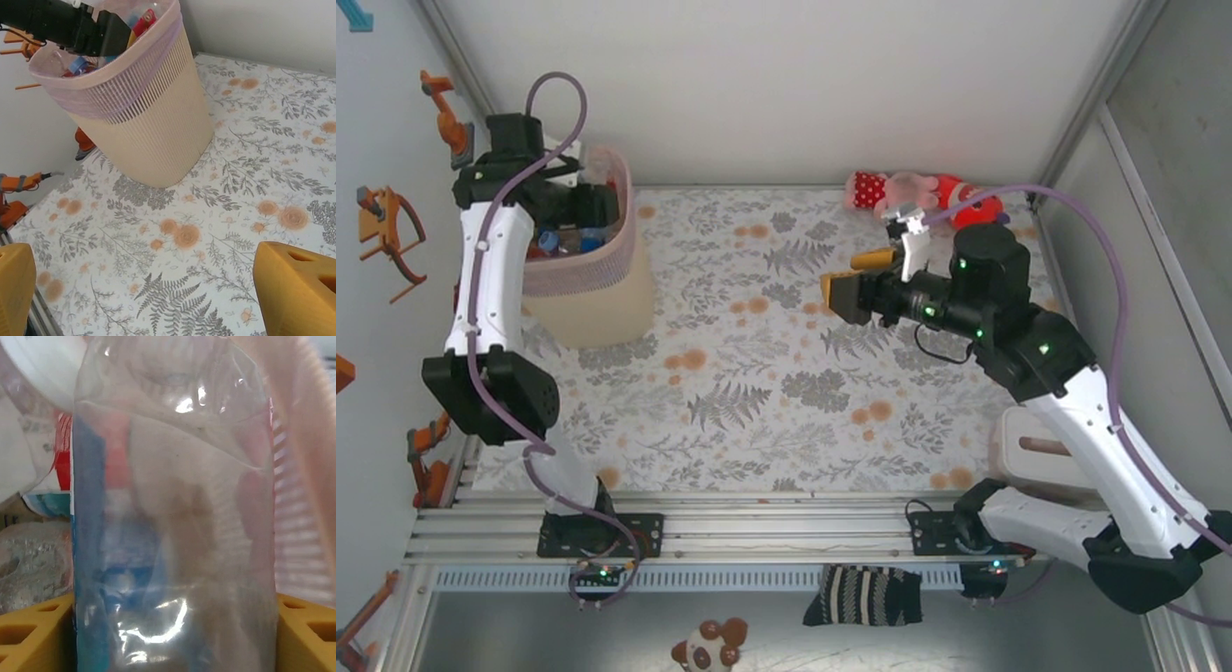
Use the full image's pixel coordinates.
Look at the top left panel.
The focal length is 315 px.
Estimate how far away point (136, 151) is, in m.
0.54
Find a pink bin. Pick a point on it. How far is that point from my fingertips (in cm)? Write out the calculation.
Where the fingertips would meet: at (144, 258), depth: about 9.4 cm
Pink bin: at (150, 113), depth: about 49.5 cm
Forward = object depth - fingertip depth = 49.5 - 9.4 = 40.1 cm
Right of the fingertips: about 1.1 cm
Down from the fingertips: about -8.3 cm
Total distance = sqrt(forward^2 + right^2 + down^2) = sqrt(40.1^2 + 1.1^2 + (-8.3)^2) = 41.0 cm
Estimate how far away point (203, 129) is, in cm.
61.0
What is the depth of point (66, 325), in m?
0.52
